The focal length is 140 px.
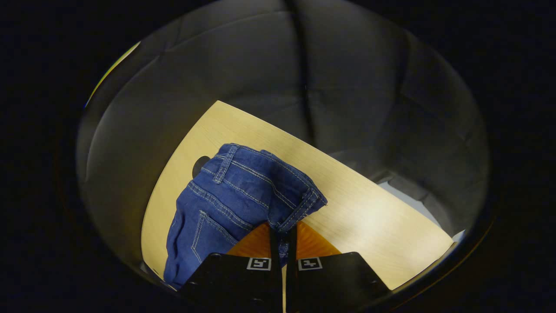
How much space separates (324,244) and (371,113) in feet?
1.414

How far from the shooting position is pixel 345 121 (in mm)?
403

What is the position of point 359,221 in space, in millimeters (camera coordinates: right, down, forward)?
(112, 98, 154)

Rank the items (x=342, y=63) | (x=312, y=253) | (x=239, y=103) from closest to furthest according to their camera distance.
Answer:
(x=312, y=253) → (x=342, y=63) → (x=239, y=103)

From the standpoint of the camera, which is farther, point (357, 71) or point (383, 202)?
point (357, 71)

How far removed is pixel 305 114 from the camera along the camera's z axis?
44.1 centimetres

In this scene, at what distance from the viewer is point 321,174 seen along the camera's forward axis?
0.198m

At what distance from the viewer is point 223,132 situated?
0.295 m

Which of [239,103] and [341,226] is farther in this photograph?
[239,103]

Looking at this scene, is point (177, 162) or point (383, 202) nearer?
point (383, 202)

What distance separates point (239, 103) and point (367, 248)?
0.474 metres

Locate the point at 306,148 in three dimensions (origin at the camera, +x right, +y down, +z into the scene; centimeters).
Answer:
(4.5, -2.2, 22.5)

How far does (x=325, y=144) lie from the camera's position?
0.484 metres

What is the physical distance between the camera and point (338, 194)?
0.587ft

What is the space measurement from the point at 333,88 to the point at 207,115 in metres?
0.370

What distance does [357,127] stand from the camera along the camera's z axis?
15.72 inches

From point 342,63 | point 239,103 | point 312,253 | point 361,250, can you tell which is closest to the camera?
point 312,253

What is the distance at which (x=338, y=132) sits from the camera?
0.439m

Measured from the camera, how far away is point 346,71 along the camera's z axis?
27.0 centimetres

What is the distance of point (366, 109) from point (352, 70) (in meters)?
0.146

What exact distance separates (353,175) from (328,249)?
0.466 ft

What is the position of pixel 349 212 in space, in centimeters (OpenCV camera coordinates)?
(9.8, 8.3, 16.4)
